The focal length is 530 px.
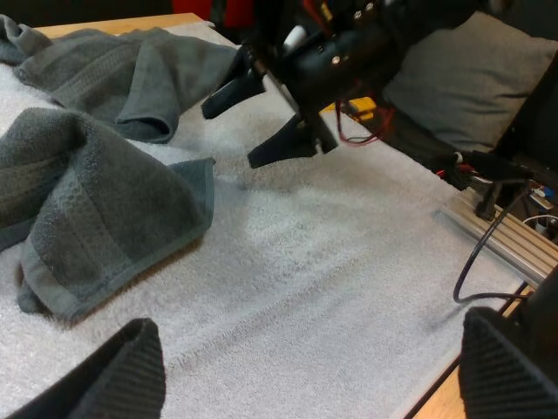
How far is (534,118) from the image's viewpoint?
3.911 ft

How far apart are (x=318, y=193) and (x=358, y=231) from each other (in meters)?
0.07

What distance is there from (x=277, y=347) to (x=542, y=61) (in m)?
0.97

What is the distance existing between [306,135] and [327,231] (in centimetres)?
12.3

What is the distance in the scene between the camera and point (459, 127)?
1.24 m

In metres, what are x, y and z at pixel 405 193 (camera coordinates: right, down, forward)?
(0.148, -0.032, 0.682)

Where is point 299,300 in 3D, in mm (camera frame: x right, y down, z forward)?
(8, 76, 492)

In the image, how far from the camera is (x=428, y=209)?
0.67 m

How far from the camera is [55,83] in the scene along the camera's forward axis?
63.4 centimetres

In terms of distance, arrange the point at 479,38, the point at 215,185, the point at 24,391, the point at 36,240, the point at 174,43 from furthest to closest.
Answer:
the point at 479,38, the point at 174,43, the point at 215,185, the point at 36,240, the point at 24,391

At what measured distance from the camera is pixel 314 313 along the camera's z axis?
0.48m

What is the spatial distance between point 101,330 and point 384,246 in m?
0.31

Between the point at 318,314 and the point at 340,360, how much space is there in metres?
0.05

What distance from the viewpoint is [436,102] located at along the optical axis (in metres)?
1.26

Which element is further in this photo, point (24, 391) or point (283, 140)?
point (283, 140)

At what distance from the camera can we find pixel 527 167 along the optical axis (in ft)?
3.89

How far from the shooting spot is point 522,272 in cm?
59.5

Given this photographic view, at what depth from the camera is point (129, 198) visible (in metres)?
0.45

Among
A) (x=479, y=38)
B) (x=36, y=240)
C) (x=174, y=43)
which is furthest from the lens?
(x=479, y=38)

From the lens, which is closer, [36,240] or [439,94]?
[36,240]

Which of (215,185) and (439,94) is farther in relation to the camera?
(439,94)

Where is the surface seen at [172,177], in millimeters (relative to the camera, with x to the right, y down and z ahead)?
(-105, -36, 471)

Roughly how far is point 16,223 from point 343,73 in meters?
0.31
